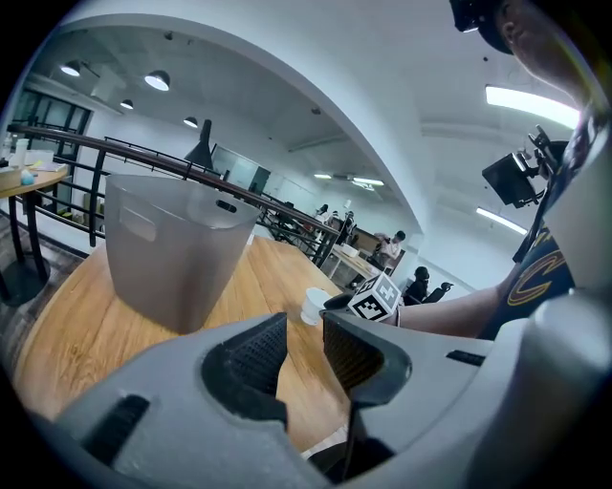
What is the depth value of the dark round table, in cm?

not visible

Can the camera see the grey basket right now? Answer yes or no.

yes

